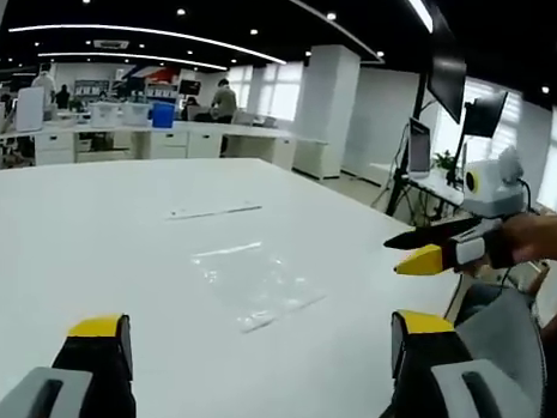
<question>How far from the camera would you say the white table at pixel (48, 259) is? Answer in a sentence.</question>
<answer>The white table at pixel (48, 259) sits 31 centimetres from the camera.</answer>
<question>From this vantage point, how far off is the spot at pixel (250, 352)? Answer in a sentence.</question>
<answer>The z-distance from the camera to the spot at pixel (250, 352) is 29 centimetres.</answer>
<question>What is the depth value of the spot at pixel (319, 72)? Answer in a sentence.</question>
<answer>The camera sees the spot at pixel (319, 72) at a depth of 423 centimetres.</answer>
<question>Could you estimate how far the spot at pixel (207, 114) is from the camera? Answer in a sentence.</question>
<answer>From the viewpoint of this photo, the spot at pixel (207, 114) is 382 centimetres away.</answer>
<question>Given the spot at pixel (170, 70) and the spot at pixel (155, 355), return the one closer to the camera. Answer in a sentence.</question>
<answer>Comparing how far the spot at pixel (170, 70) and the spot at pixel (155, 355) are from the camera, the nearer is the spot at pixel (155, 355).</answer>
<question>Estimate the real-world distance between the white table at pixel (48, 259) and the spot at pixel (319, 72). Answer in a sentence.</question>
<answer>Going straight from the white table at pixel (48, 259) to the spot at pixel (319, 72) covers 488 centimetres.</answer>
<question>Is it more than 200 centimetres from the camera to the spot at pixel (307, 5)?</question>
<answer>yes</answer>
